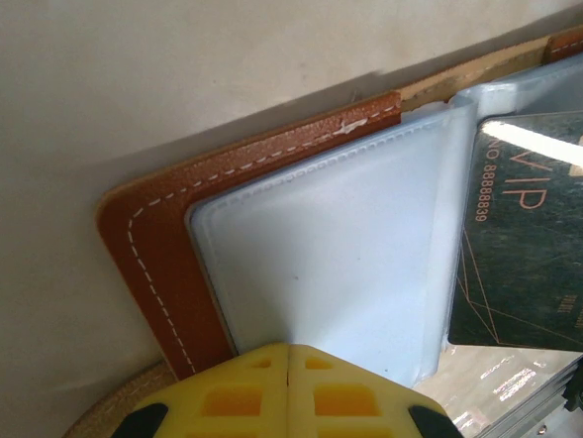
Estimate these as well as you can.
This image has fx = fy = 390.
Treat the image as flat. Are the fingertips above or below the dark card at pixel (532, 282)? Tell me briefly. In the image, the fingertips are below the dark card at pixel (532, 282).
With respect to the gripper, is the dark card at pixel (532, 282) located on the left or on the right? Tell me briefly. Relative to the gripper, the dark card at pixel (532, 282) is on the right.
